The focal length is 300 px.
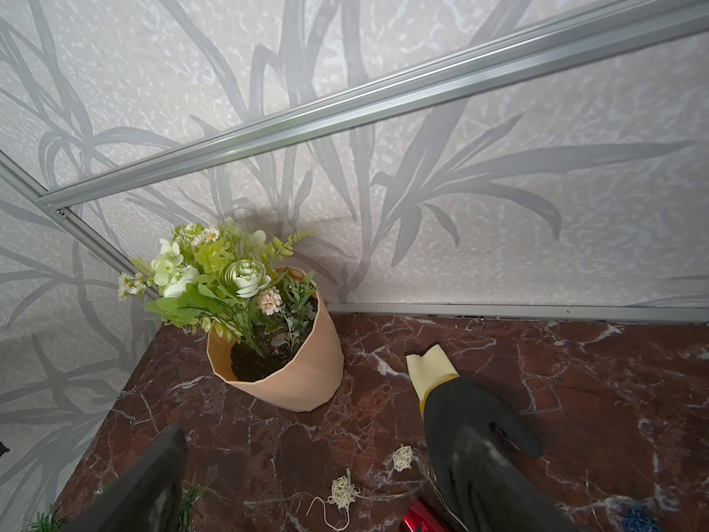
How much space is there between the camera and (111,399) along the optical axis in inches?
28.91

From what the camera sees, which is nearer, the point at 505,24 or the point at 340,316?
the point at 505,24

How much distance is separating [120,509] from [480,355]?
529mm

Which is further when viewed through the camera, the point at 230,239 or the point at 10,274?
the point at 10,274

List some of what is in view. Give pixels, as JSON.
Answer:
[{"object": "string lights", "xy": [343, 492]}]

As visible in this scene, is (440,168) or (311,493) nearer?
(440,168)

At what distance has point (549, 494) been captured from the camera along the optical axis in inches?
15.54

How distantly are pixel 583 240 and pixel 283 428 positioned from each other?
21.21 inches

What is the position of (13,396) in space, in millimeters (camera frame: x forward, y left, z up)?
(556, 734, -263)

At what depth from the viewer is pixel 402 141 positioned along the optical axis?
391 mm

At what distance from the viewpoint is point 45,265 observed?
0.612 m

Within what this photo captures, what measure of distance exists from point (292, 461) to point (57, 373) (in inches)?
24.35

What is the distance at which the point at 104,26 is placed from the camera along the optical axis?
33.8 centimetres

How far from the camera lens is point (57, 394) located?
626 millimetres

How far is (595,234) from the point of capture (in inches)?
17.29

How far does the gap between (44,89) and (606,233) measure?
838mm

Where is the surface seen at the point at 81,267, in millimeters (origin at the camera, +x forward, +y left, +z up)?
(678, 692, -4)

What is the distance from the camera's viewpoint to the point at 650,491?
0.378 metres
